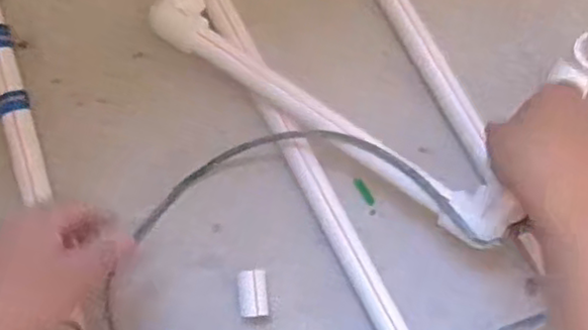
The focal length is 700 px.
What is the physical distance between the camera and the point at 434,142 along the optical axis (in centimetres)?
65.4

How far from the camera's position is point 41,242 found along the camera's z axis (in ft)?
1.575

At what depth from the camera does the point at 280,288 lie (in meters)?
0.620

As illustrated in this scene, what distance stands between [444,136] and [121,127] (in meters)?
0.298

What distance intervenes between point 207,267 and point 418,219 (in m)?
0.192

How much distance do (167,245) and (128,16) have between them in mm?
232

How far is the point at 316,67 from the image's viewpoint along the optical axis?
27.68 inches

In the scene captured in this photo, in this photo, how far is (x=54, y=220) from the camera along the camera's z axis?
0.485 m

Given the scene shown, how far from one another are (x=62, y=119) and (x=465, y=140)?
365 millimetres

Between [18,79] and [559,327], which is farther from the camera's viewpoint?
[18,79]

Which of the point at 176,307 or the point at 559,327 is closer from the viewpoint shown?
the point at 559,327

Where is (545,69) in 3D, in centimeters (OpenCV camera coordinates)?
(23.4, -8.9, 64.7)

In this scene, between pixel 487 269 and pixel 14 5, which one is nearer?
pixel 487 269

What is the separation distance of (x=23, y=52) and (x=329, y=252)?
1.106 feet

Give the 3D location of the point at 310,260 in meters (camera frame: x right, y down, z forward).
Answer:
(0.015, 0.085, 0.619)

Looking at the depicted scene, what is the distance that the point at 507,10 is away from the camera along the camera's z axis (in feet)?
2.219

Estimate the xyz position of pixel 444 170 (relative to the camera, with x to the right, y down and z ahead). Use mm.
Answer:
(139, 5, 647)

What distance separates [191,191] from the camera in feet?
2.057

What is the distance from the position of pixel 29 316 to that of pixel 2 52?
271mm

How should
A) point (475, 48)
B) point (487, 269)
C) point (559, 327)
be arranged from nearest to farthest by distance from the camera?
point (559, 327) → point (487, 269) → point (475, 48)

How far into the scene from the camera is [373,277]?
0.604 meters

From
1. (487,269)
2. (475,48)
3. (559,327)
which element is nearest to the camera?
(559,327)

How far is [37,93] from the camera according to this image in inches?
25.41
